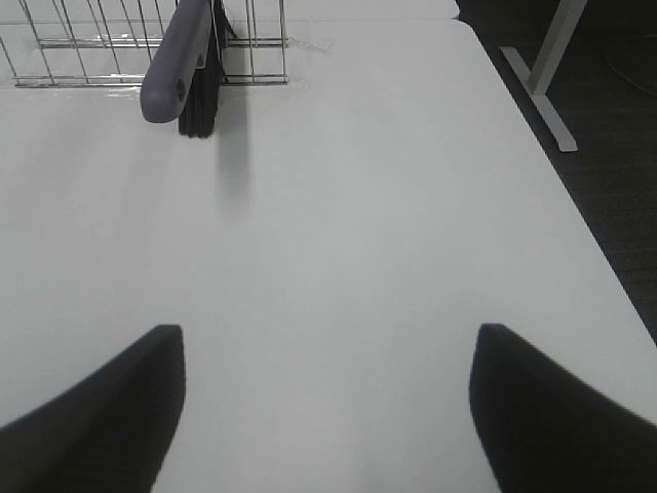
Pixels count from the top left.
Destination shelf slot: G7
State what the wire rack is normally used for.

A wire rack is normally used to hold or store items.

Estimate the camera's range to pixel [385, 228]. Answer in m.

0.463

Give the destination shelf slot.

G7

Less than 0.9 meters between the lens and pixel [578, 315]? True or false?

true

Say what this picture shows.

The picture shows a mostly empty white tabletop with a metal wire rack and a dark, rounded handle-like object at its far side.

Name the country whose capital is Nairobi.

Kenya

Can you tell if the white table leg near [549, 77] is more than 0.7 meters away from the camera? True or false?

true

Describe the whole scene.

A smooth white tabletop fills most of the view, with a metal wire rack and a dark, round-ended object with a black part beside it at the upper left. A dark floor and a pale post with a flat foot are visible at the upper right. Dark, blurry gripper fingers show in the two bottom corners.

